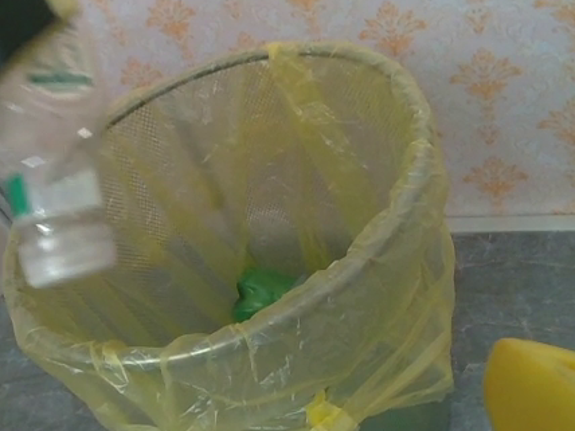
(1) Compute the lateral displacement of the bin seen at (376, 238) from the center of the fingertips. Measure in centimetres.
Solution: 6.5 centimetres right.
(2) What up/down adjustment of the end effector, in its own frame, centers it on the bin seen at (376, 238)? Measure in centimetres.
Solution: 5.1 centimetres down.
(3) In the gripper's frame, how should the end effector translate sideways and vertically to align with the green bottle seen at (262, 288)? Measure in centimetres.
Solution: 4.0 centimetres right, 25.1 centimetres down.
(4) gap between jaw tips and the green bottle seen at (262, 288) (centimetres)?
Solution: 41.8 centimetres.
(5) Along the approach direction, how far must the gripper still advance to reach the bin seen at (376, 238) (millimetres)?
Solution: 116 millimetres.
